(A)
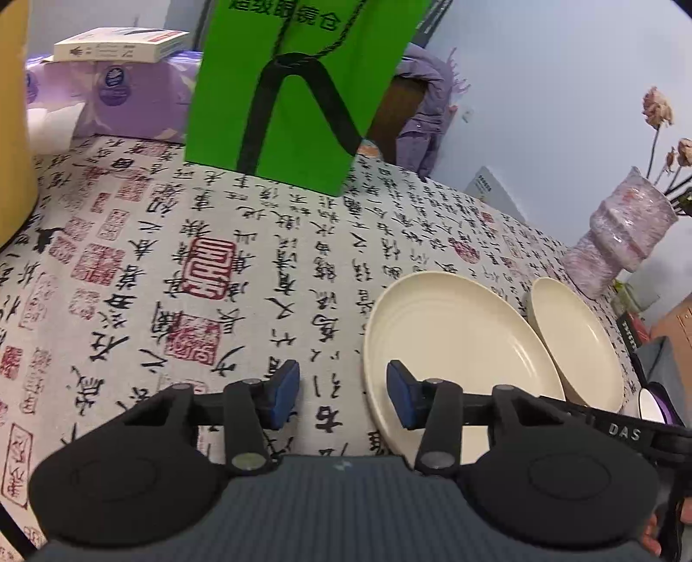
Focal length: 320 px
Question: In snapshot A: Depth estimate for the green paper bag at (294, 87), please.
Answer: 250 millimetres

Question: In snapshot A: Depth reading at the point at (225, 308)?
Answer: 205 millimetres

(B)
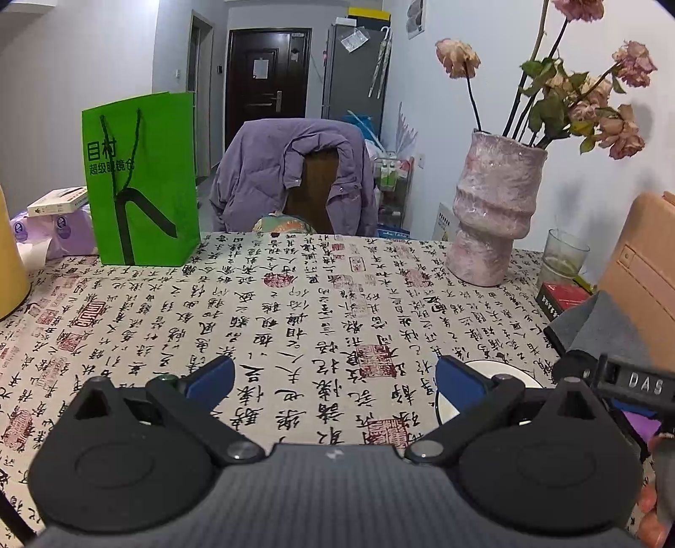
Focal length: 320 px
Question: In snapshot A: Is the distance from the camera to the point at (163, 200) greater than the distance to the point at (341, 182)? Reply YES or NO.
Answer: NO

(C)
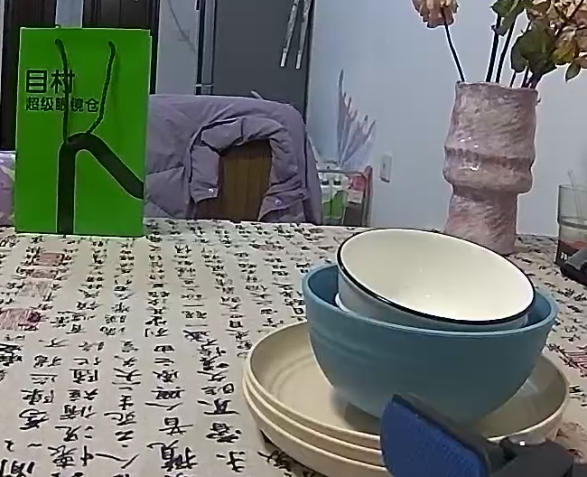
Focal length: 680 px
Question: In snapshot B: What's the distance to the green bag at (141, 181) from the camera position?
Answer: 393 millimetres

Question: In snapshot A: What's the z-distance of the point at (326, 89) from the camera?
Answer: 254 millimetres

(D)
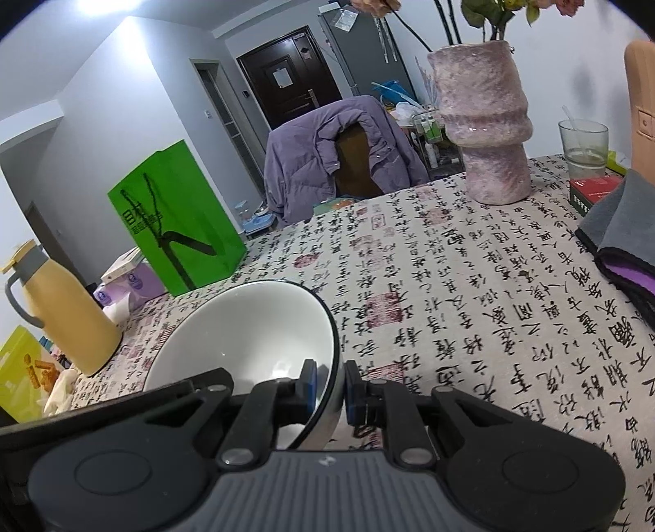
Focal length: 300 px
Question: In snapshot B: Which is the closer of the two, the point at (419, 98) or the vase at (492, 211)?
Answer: the vase at (492, 211)

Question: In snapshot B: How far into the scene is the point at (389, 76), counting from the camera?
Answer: 2396 millimetres

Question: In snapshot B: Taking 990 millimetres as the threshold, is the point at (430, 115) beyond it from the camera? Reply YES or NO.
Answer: YES

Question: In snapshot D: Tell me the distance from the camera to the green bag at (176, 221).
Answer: 497 millimetres

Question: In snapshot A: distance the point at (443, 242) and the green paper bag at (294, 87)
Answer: 237 millimetres

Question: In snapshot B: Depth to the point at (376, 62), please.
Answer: 2381 millimetres

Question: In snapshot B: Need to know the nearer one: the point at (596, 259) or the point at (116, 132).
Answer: the point at (116, 132)

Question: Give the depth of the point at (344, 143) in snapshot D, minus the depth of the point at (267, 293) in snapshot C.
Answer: 318 millimetres

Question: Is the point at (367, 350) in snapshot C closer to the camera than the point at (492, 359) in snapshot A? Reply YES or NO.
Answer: NO

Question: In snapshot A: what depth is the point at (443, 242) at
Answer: 367 millimetres

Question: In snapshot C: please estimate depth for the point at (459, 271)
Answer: 415 millimetres

